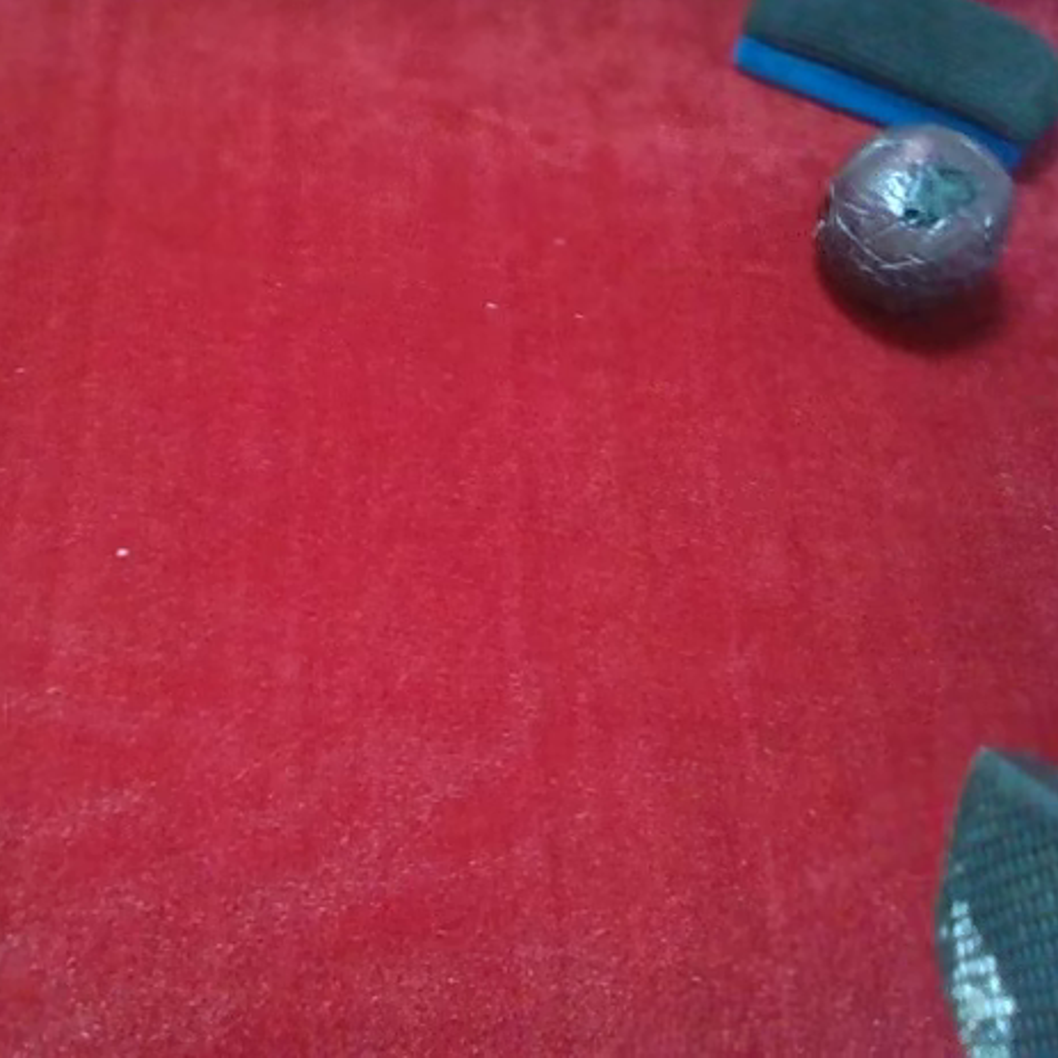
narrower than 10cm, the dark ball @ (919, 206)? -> yes
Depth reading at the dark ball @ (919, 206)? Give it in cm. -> approx. 43.2cm
